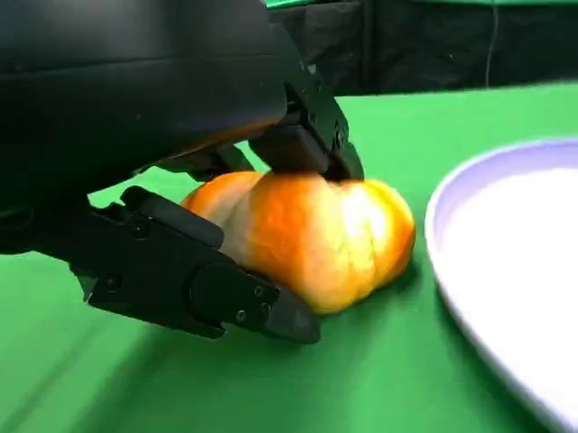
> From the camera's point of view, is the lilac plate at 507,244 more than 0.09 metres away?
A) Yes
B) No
A
